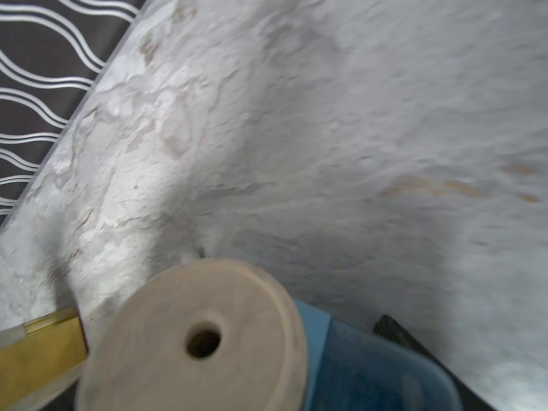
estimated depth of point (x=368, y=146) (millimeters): 97
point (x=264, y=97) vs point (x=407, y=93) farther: point (x=264, y=97)
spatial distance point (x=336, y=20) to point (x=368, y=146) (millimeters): 55
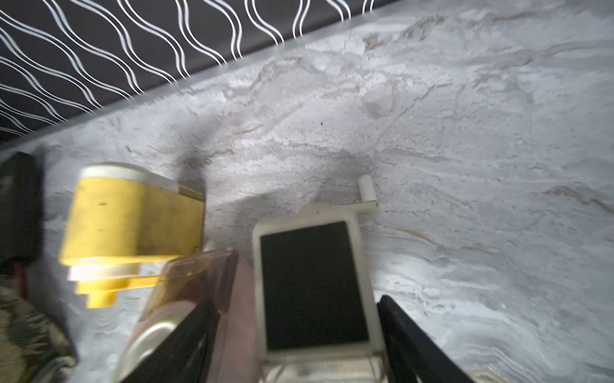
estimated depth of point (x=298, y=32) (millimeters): 251
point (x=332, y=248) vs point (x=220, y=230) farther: point (x=220, y=230)
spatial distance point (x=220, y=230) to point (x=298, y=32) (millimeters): 225
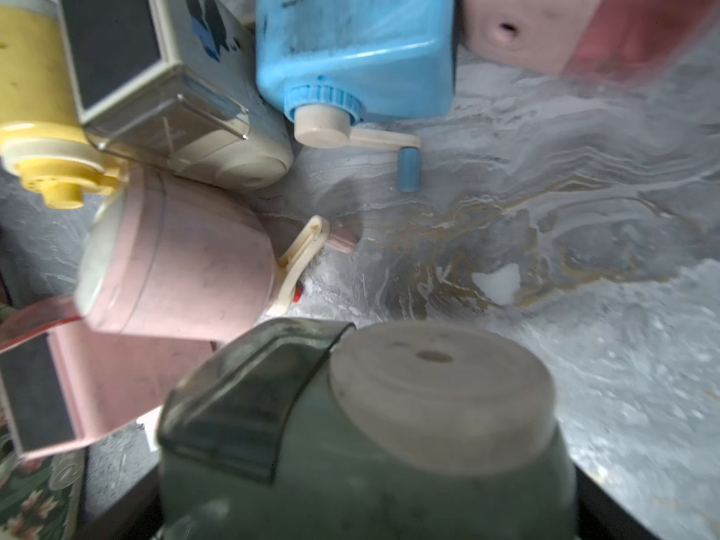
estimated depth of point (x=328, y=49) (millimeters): 106
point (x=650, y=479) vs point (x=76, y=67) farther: point (x=650, y=479)
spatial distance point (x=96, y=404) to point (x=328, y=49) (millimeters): 167
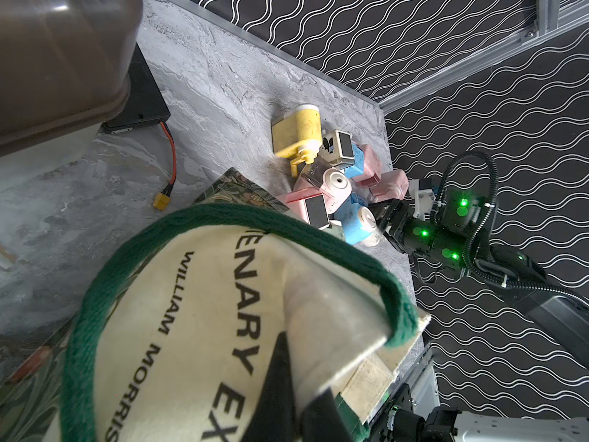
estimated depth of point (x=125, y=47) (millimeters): 112
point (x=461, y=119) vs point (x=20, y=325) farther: point (x=461, y=119)
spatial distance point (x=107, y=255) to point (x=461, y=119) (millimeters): 855
